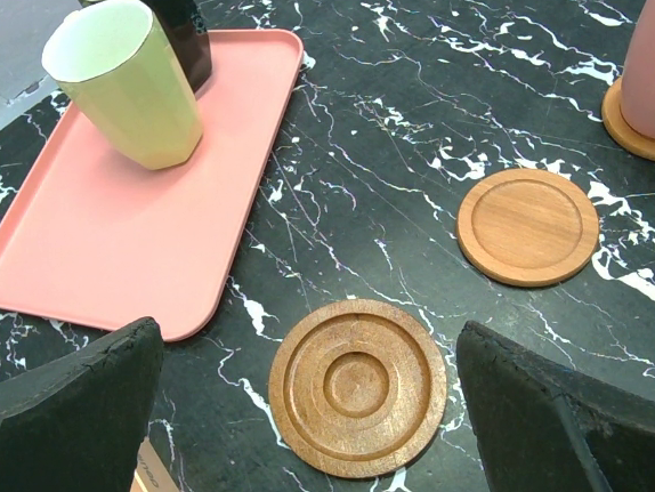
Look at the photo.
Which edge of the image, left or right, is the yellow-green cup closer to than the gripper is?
Left
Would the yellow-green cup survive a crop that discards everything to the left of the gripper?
No
